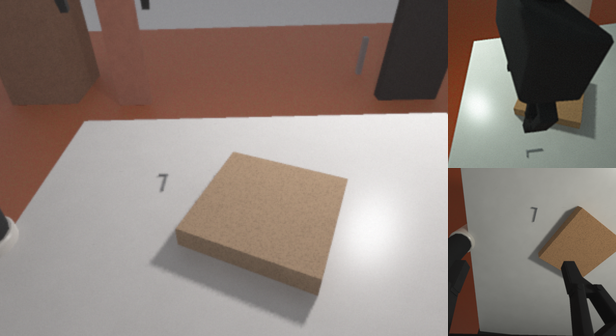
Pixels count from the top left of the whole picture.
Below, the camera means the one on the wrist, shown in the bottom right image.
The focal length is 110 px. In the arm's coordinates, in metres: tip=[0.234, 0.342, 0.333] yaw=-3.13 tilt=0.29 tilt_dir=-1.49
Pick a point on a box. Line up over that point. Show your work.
Box: pixel (581, 243)
Where the gripper would land: (523, 209)
Gap right in the picture: about 0.200 m
Gap up in the picture: about -0.102 m
Picture right, in the arm's axes = (cos(yaw), sin(yaw)) = (cos(-3.13), sin(-3.13)) = (-1.000, -0.012)
Picture up, in the arm's axes = (-sin(yaw), cos(yaw)) = (0.012, -1.000)
Move = gap right * picture right + gap up * picture up = 0.200 * (-1.000, -0.012) + (-0.102) * (0.012, -1.000) = (-0.201, 0.100) m
Target = tip + move = (0.234, 0.342) + (-0.201, 0.100) = (0.033, 0.442) m
Length of the move = sqrt((-0.201)^2 + 0.100^2) = 0.225 m
Lined up already (within 0.02 m)? 0.225 >= 0.02, so no
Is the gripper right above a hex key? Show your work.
Hex key: pixel (535, 213)
Where the gripper would land: (523, 209)
Gap right in the picture: about 0.039 m
Gap up in the picture: about -0.009 m
Picture right, in the arm's axes = (cos(yaw), sin(yaw)) = (cos(-3.13), sin(-3.13)) = (-1.000, -0.012)
Picture up, in the arm's axes = (-sin(yaw), cos(yaw)) = (0.012, -1.000)
Move = gap right * picture right + gap up * picture up = 0.039 * (-1.000, -0.012) + (-0.009) * (0.012, -1.000) = (-0.039, 0.009) m
Target = tip + move = (0.234, 0.342) + (-0.039, 0.009) = (0.195, 0.351) m
Length of the move = sqrt((-0.039)^2 + 0.009^2) = 0.040 m
Lined up (within 0.02 m)? 0.040 >= 0.02, so no
